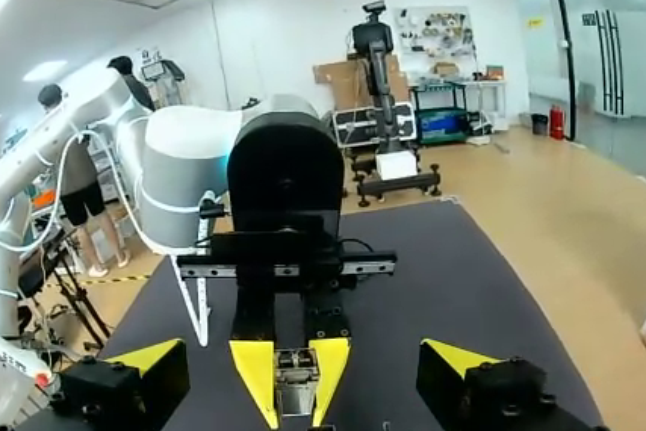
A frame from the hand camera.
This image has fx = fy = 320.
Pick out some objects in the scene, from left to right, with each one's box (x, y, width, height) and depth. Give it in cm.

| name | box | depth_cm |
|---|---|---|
| cardboard box | [313, 54, 95, 56] | 310.2 |
| white pegboard | [393, 6, 85, 70] | 317.8 |
| cardboard box | [433, 62, 27, 15] | 334.9 |
| black trash bin | [531, 113, 18, 23] | 317.6 |
| red fire extinguisher | [549, 104, 15, 37] | 300.7 |

